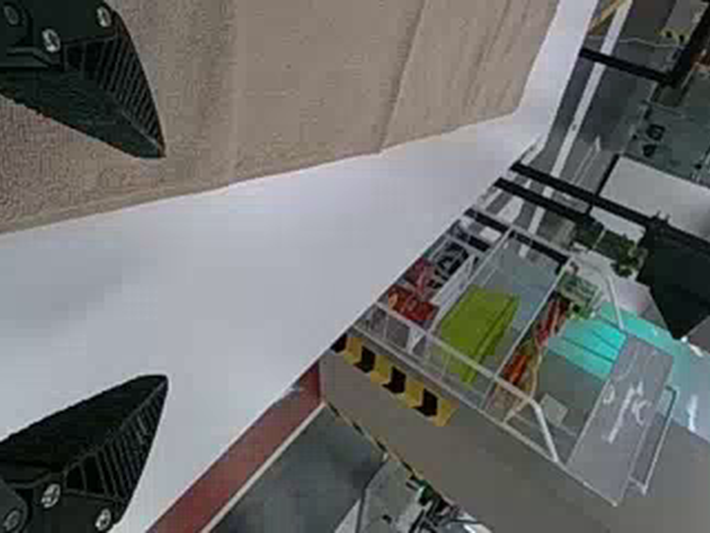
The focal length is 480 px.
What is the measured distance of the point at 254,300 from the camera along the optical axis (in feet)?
1.438

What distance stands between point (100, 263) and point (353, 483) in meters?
5.790

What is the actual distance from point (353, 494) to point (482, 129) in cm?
590.5

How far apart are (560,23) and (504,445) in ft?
6.260

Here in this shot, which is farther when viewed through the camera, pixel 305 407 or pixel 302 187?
pixel 305 407

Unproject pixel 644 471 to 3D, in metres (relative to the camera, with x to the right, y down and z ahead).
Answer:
(1.193, 0.847, 1.982)

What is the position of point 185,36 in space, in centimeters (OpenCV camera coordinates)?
(-9.0, -12.2, 25.3)

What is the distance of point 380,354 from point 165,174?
7.341ft

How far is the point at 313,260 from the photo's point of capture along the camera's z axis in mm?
489

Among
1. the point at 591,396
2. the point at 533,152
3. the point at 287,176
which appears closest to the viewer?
the point at 287,176

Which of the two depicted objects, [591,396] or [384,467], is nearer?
[591,396]

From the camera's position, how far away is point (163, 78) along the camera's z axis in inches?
9.99

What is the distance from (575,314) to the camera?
6.566 ft

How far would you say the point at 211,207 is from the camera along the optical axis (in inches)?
13.55

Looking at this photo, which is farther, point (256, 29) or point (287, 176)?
point (287, 176)

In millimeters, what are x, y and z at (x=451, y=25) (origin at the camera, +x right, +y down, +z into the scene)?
(97, -242, 481)

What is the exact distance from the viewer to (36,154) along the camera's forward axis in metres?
0.222

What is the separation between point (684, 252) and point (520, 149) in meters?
1.569

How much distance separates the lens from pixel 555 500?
2081 mm

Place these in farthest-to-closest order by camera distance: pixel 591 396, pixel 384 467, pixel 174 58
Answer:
pixel 384 467, pixel 591 396, pixel 174 58

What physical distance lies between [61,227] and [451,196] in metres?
0.559

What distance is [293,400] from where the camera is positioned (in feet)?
9.455

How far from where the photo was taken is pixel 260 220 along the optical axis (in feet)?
1.297
